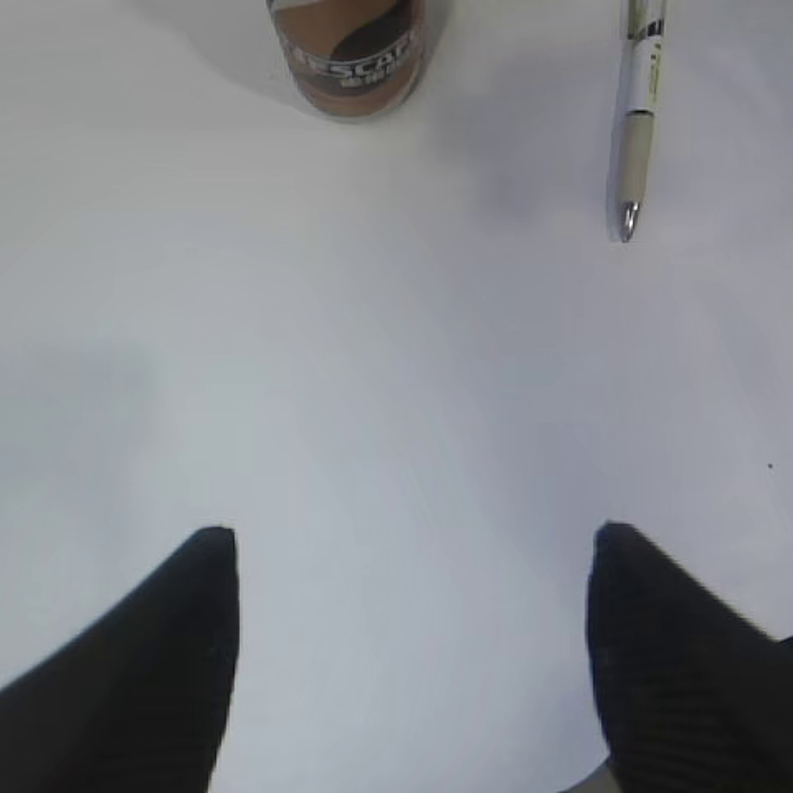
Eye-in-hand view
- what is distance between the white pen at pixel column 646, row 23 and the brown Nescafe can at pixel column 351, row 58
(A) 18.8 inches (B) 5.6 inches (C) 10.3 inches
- B
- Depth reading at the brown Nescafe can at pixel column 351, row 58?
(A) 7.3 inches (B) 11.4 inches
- B
